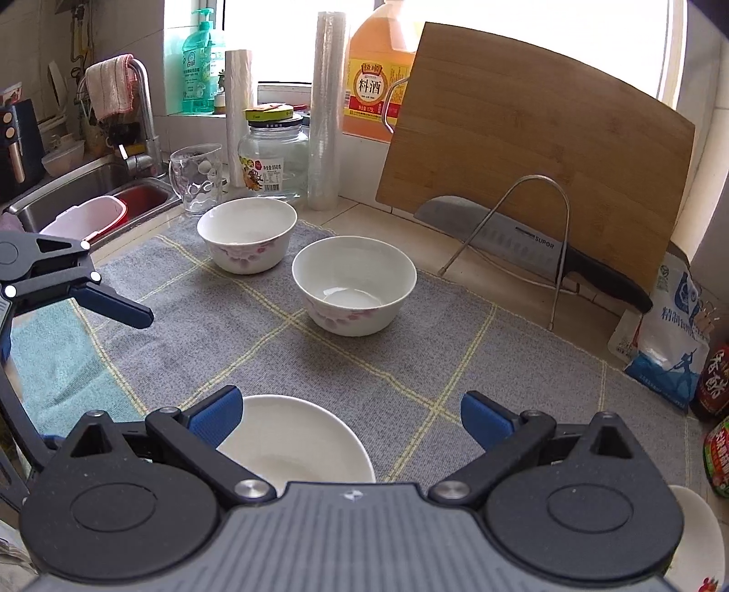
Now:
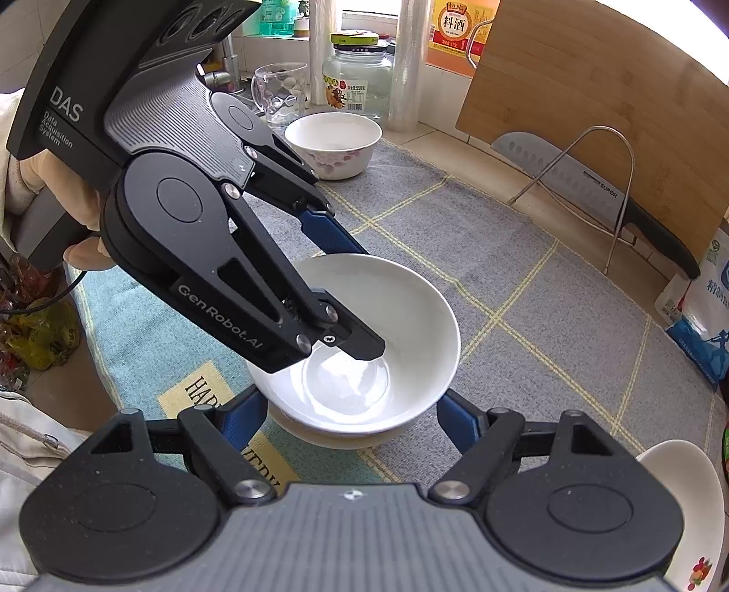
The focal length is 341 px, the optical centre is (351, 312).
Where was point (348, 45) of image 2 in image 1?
[262, 121]
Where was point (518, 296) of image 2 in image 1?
[459, 378]
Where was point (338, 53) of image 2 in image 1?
[253, 130]
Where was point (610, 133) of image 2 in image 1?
[541, 181]
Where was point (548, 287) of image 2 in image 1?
[491, 360]
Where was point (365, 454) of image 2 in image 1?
hidden
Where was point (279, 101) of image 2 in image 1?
[196, 188]
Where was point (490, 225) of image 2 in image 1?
[420, 303]
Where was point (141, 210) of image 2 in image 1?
moved
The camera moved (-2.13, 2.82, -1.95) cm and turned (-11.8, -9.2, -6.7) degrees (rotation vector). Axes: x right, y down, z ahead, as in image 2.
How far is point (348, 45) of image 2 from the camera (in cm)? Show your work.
Same point in image 1: (262, 121)
Lens distortion: too large to triangulate
Depth by eye ~ 38.3 cm
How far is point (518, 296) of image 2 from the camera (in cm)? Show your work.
Same point in image 1: (459, 378)
Lens distortion: too large to triangulate
Depth by eye ~ 28.8 cm
